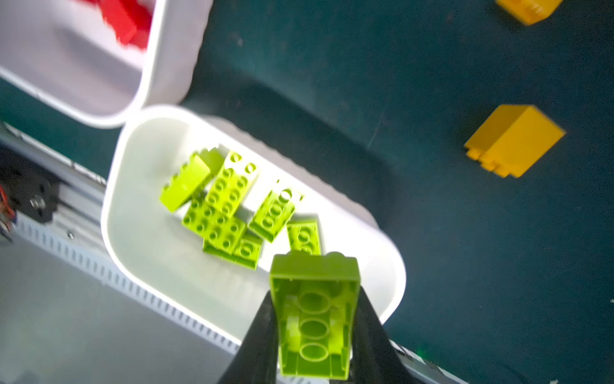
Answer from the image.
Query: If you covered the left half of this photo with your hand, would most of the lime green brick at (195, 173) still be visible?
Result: no
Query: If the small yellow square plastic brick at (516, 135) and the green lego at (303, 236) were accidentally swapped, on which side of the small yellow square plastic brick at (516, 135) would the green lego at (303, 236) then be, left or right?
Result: right
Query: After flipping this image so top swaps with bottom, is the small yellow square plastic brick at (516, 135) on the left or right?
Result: right
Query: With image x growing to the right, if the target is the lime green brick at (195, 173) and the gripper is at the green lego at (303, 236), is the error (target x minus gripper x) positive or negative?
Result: negative
